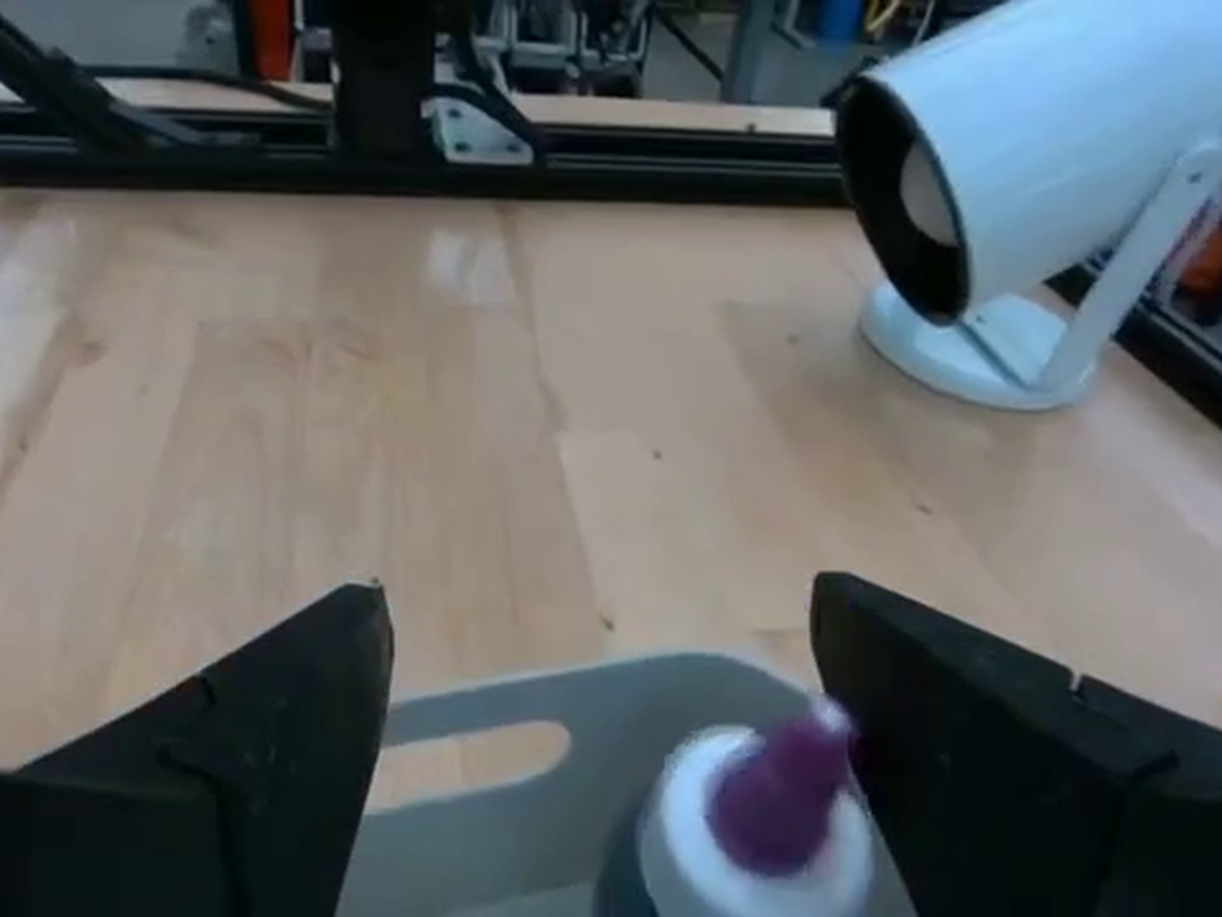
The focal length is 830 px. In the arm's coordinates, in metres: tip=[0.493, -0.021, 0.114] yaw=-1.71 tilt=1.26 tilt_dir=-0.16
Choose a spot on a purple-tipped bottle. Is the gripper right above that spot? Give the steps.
Purple-tipped bottle: pixel (765, 803)
Going straight down, the gripper lands: below the picture
Error right in the picture ≈ 0.018 m
Error up in the picture ≈ -0.023 m, after correcting for the viewing angle (in raw pixels, the point is above the landing spot)
Picture right, in the arm's axes = (cos(yaw), sin(yaw)) = (cos(-1.71), sin(-1.71)) = (-0.139, -0.990)
Picture up, in the arm's axes = (-sin(yaw), cos(yaw)) = (0.990, -0.139)
Move = error right × picture right + error up × picture up = 0.018 × (-0.139, -0.990) + (-0.023) × (0.990, -0.139) = (-0.025, -0.015) m
New position = tip + move = (0.493, -0.021) + (-0.025, -0.015) = (0.468, -0.036) m
Distance to move = √((-0.025)² + (-0.015)²) = 0.029 m
Lined up (within 0.02 m)? 0.029 ≥ 0.02, so no
